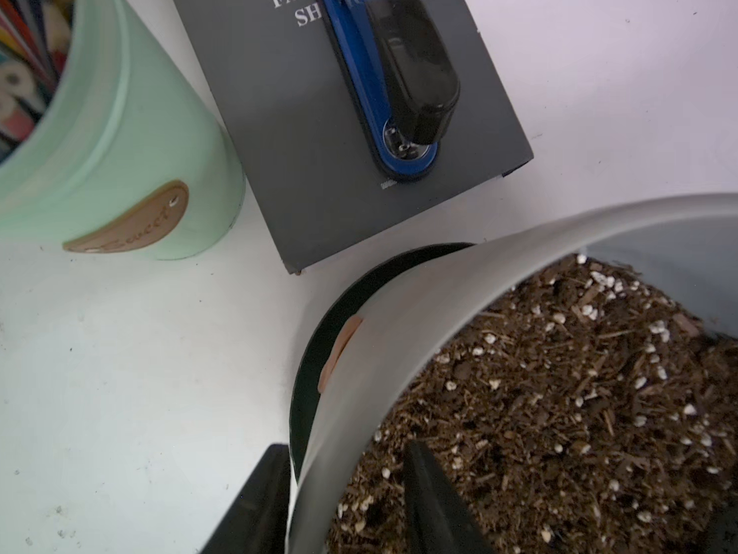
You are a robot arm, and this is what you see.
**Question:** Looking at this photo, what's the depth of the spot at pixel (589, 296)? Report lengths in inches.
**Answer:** 6.2

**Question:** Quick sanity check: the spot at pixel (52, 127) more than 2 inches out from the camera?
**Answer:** Yes.

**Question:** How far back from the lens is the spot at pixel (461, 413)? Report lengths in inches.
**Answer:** 6.4

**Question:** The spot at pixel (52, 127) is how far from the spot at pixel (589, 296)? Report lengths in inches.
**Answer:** 8.0

